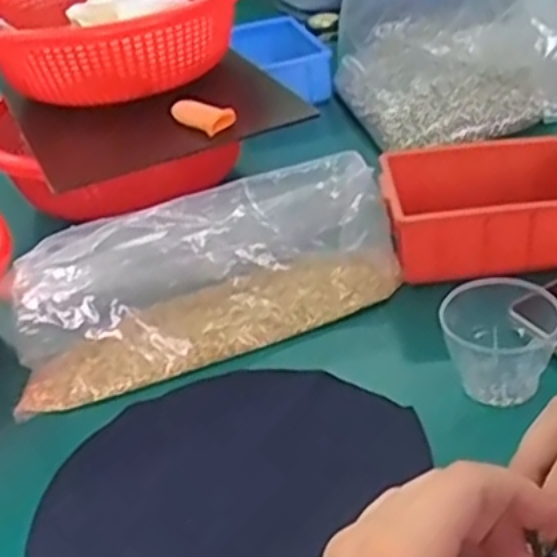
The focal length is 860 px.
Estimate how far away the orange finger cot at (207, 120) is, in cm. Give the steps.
Edges: (170, 108), (235, 122)
Real size ≈ 4.8 cm
Size in pixels = √((235 - 170)² + (122 - 108)²) = 66 px
Distance from the camera = focal length · real size / size in pixels = 860 · 4.8 / 66 = 62.5 cm
